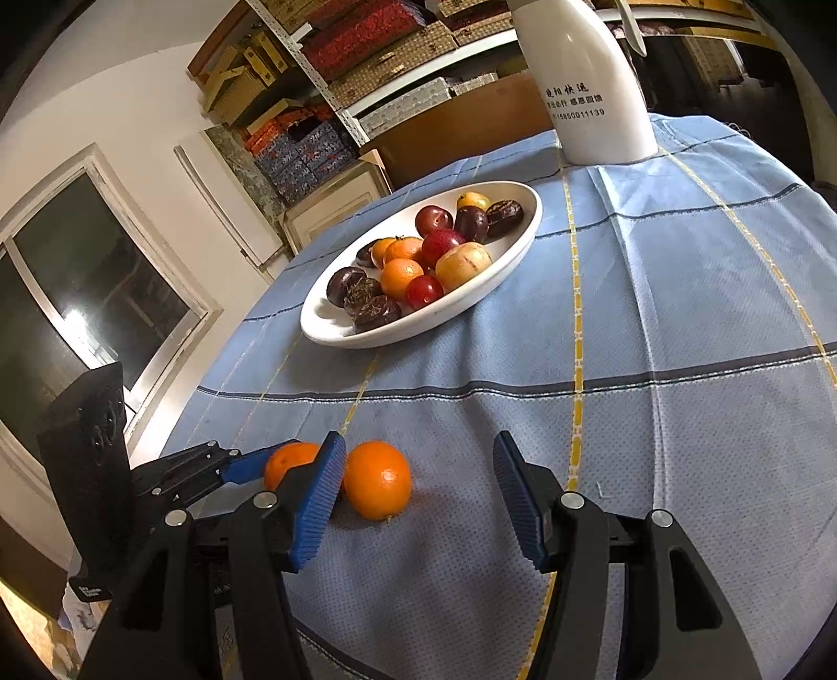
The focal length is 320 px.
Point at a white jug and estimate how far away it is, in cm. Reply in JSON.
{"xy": [582, 109], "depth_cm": 25.5}
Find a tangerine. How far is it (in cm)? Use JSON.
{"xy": [376, 480], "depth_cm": 14.1}
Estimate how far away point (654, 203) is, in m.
0.21
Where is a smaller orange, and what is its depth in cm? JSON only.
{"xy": [396, 274], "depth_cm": 25.1}
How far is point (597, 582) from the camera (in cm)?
4.7
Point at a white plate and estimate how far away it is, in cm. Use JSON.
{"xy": [327, 324], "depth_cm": 30.4}
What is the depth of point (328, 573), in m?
0.14
